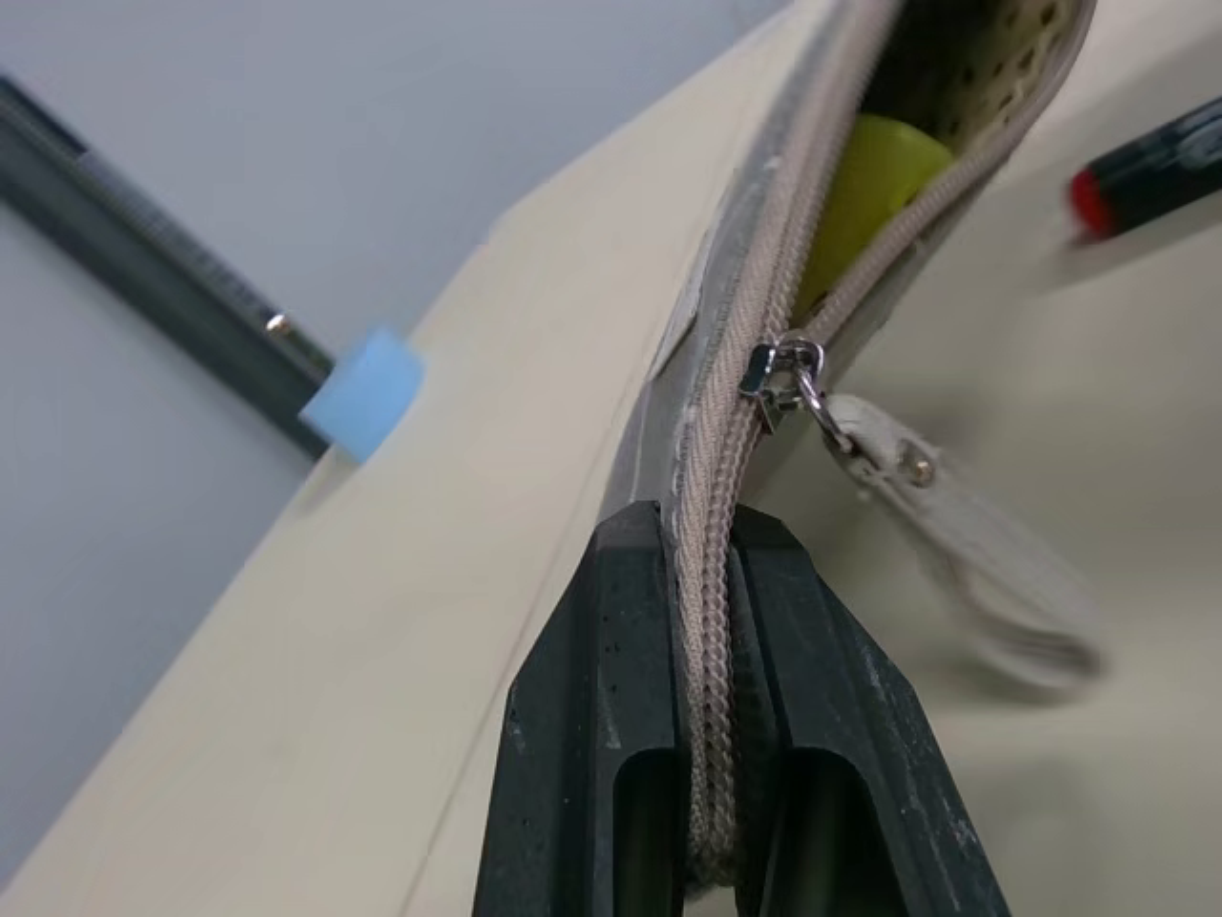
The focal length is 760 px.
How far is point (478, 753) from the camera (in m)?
0.243
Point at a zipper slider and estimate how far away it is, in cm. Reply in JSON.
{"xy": [778, 369], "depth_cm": 8.3}
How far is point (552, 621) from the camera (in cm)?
7.2
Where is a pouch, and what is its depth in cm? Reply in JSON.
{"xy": [716, 438], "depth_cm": 8.0}
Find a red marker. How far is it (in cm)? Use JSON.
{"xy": [1146, 169], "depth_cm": 18.9}
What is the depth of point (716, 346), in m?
0.085
